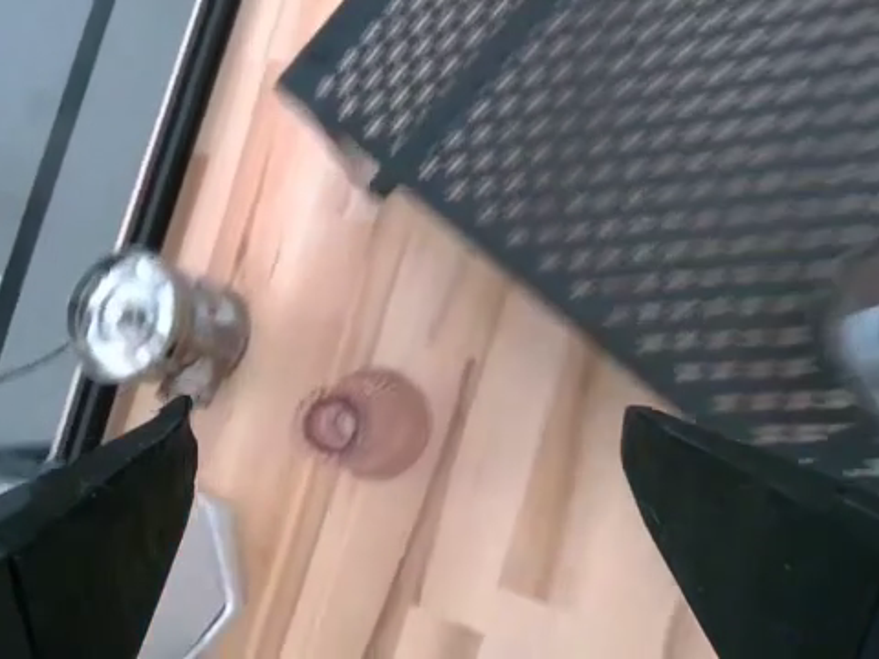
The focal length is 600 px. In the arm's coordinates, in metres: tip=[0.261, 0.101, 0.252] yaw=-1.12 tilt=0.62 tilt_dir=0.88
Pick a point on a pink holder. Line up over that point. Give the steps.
Pink holder: at (363, 425)
Where the gripper would land: (509, 451)
Error right in the picture ≈ -0.067 m
Error up in the picture ≈ 0.013 m
Picture right, in the arm's axes = (cos(yaw), sin(yaw)) = (cos(-1.12), sin(-1.12)) = (0.436, -0.900)
Picture up, in the arm's axes = (-sin(yaw), cos(yaw)) = (0.900, 0.436)
Move = error right × picture right + error up × picture up = -0.067 × (0.436, -0.900) + 0.013 × (0.900, 0.436) = (-0.018, 0.066) m
Target = tip + move = (0.261, 0.101) + (-0.018, 0.066) = (0.243, 0.167) m
Length of the move = √((-0.018)² + 0.066²) = 0.068 m
Lined up to begin with (within 0.02 m)? 0.068 ≥ 0.02, so no
